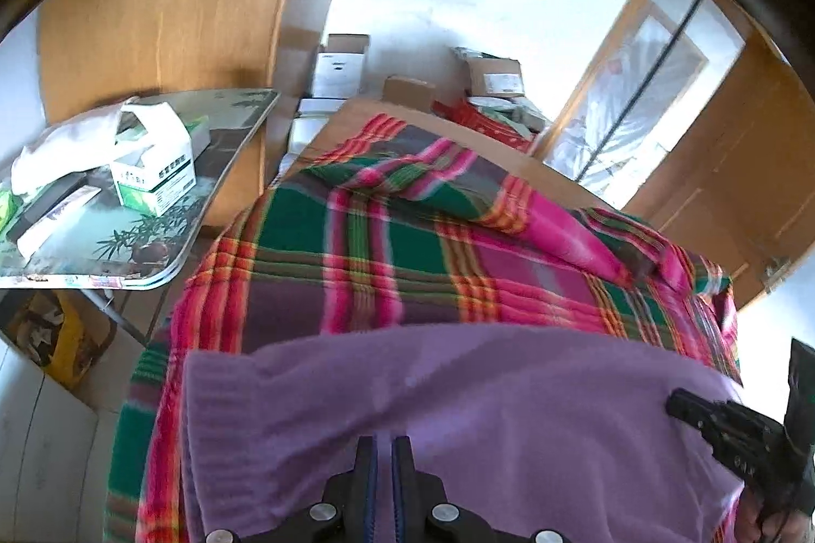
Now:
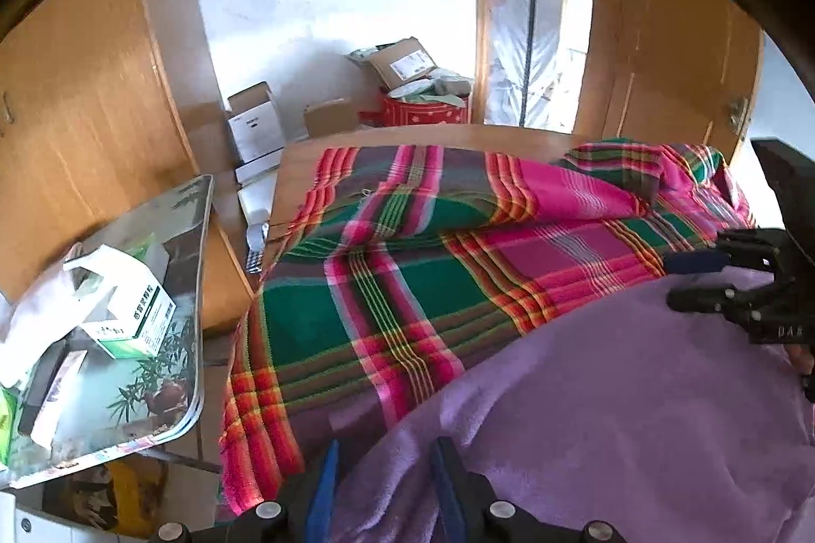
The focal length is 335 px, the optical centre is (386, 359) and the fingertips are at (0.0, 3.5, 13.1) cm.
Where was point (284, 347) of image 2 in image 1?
[271, 234]
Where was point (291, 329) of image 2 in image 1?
[283, 224]
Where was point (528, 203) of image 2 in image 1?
[520, 222]
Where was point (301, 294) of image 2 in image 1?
[304, 203]
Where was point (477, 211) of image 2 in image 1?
[472, 207]
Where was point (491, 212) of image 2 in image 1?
[483, 212]
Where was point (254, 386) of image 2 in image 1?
[235, 251]
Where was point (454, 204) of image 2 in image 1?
[457, 193]
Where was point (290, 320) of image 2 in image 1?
[285, 217]
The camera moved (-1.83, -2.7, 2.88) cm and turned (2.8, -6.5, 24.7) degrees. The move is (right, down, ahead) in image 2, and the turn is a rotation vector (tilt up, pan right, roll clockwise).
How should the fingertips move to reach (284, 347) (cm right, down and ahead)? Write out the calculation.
Same point in image 1: (271, 234)
Lens distortion: too large to triangulate
Estimated depth ≈ 14.4 cm
Right of the camera ≈ -4.6 cm
Down from the camera ≈ -0.5 cm
From the fingertips = (right, down, depth) - fingertips = (-4.6, -0.5, 14.4) - (0.0, 3.5, 13.1) = (-4.6, -4.0, 1.3) cm
Between the fingers? no
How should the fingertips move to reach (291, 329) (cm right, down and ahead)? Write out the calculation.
Same point in image 1: (283, 224)
Lens distortion: too large to triangulate
Estimated depth ≈ 14.8 cm
Right of the camera ≈ -4.4 cm
Down from the camera ≈ -1.4 cm
From the fingertips = (right, down, depth) - fingertips = (-4.4, -1.4, 14.8) - (0.0, 3.5, 13.1) = (-4.4, -4.9, 1.7) cm
Between the fingers? no
